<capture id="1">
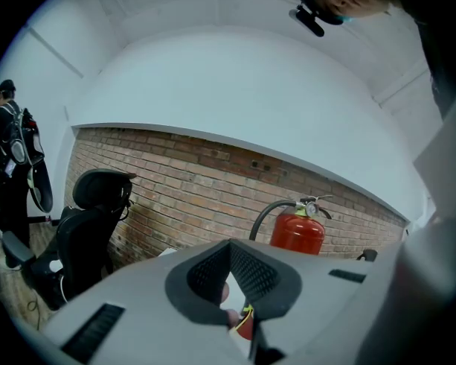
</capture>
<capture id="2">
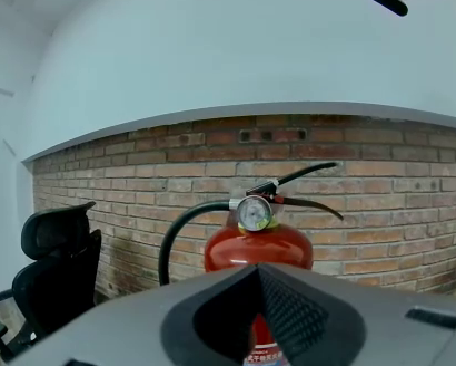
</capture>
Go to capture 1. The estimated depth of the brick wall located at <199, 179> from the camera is 0.639 m.
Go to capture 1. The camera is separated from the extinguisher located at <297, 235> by 0.205 m.
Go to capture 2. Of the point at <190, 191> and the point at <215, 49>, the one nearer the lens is the point at <215, 49>.
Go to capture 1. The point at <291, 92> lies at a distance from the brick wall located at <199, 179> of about 0.763 m.
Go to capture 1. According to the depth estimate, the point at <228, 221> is 0.610 m from the camera.
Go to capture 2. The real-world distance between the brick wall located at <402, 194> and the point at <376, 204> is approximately 0.113 m.
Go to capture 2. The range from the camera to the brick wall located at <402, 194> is 0.400 m.
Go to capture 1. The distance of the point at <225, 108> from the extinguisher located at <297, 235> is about 0.605 m.
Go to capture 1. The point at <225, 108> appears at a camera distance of 0.517 m.
